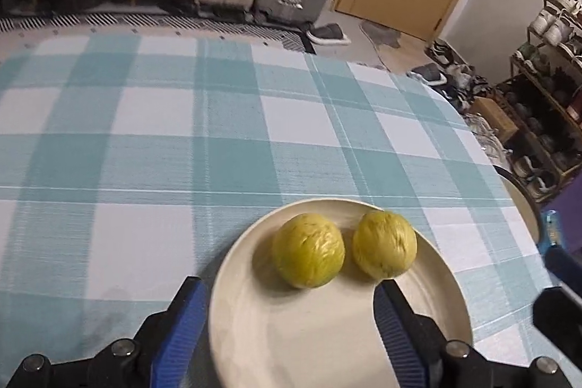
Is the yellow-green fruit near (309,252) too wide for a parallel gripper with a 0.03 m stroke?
yep
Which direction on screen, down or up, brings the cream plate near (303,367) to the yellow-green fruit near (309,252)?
up
